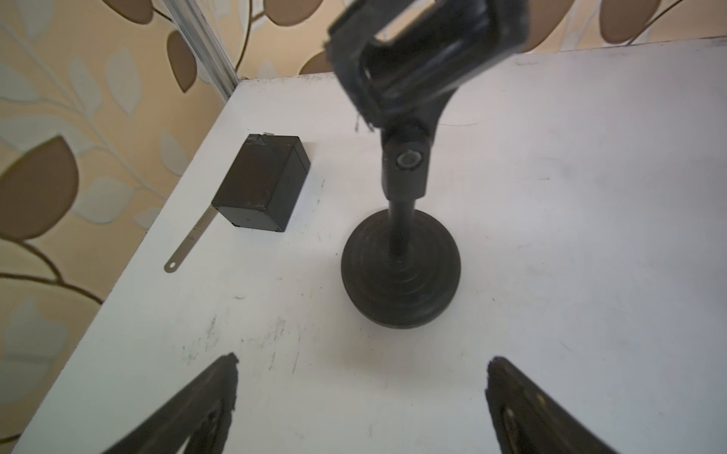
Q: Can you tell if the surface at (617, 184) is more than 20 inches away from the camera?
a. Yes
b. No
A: b.
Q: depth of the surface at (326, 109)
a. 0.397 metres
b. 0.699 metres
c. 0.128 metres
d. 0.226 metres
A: a.
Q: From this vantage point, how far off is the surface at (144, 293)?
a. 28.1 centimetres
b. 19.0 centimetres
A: a.
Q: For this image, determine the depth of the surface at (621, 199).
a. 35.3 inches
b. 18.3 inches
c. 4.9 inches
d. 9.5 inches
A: d.
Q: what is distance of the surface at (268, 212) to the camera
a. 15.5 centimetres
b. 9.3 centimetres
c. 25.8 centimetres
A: c.
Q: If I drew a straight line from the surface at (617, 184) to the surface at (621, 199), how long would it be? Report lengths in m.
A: 0.017 metres.
